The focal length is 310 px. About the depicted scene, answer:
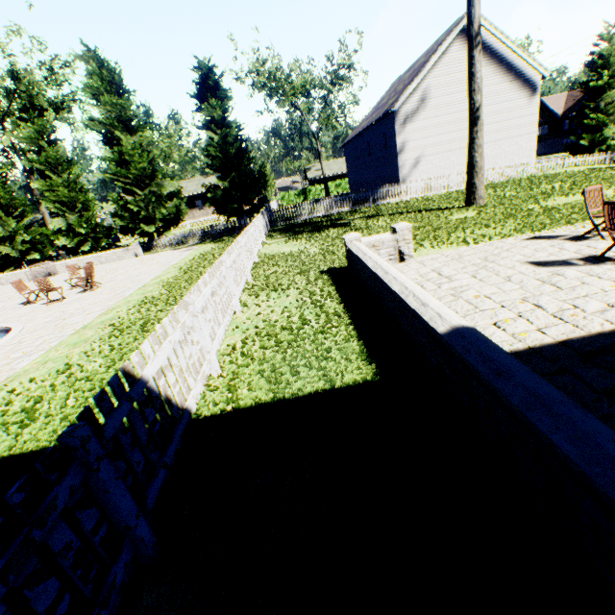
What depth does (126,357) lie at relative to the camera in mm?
6227

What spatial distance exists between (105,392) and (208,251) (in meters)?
16.8

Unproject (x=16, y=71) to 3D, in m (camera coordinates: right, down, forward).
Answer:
(-25.98, -21.09, 27.48)

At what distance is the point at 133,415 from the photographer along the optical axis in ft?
8.93

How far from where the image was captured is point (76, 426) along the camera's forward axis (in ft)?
6.72

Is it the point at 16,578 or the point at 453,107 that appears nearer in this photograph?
the point at 16,578

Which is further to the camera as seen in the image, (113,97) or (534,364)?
(113,97)

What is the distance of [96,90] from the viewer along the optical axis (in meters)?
20.7

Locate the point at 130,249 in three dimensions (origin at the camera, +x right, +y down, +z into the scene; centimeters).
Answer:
(-1287, -422, 2233)

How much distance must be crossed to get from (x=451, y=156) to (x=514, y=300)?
21.6 m

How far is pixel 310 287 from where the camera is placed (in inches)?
313

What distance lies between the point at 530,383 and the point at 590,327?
2859 millimetres

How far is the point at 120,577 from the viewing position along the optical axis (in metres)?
2.15

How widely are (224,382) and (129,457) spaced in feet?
6.98

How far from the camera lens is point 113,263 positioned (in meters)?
21.8

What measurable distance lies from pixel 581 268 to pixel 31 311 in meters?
17.4

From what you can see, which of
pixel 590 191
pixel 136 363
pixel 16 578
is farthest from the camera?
pixel 590 191

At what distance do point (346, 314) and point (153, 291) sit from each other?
851 cm

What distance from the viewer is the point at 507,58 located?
2047 centimetres

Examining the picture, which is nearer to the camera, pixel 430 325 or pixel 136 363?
pixel 136 363

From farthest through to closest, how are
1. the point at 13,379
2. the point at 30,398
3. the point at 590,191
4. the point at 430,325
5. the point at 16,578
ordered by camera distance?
the point at 590,191 → the point at 13,379 → the point at 30,398 → the point at 430,325 → the point at 16,578

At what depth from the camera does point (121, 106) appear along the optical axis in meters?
21.2

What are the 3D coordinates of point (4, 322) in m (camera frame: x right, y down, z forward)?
(-11.28, 0.55, 11.44)
